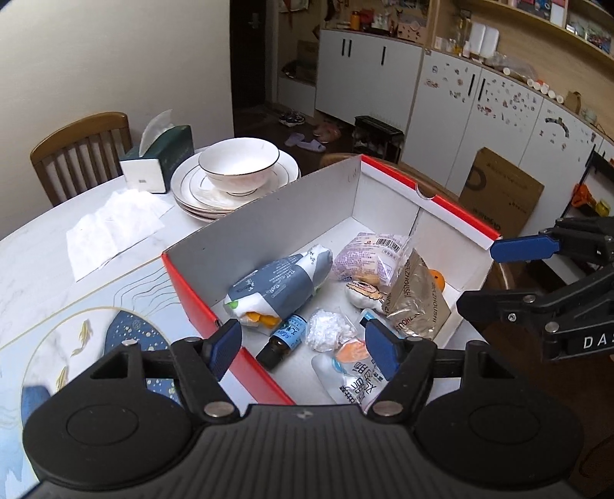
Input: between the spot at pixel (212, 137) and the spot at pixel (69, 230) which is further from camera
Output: the spot at pixel (212, 137)
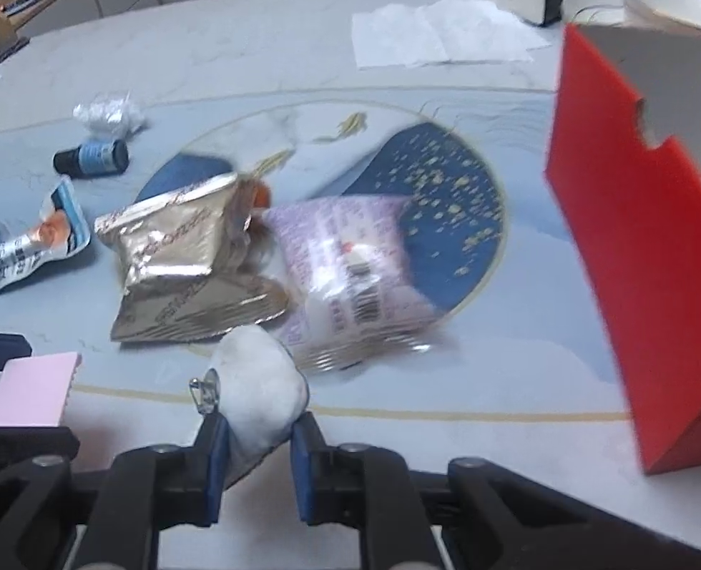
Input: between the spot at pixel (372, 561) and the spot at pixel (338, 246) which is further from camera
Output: the spot at pixel (338, 246)
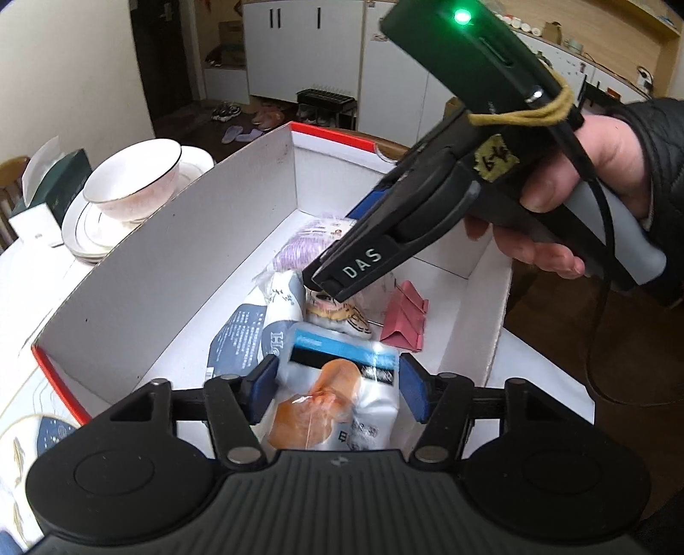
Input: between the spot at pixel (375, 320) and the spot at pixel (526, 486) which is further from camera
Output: the spot at pixel (375, 320)
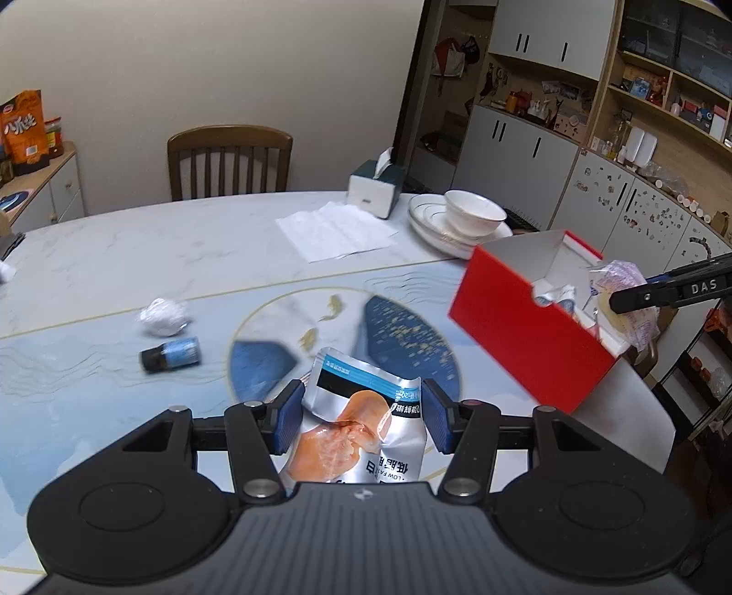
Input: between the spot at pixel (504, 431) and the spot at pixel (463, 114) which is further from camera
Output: the spot at pixel (463, 114)
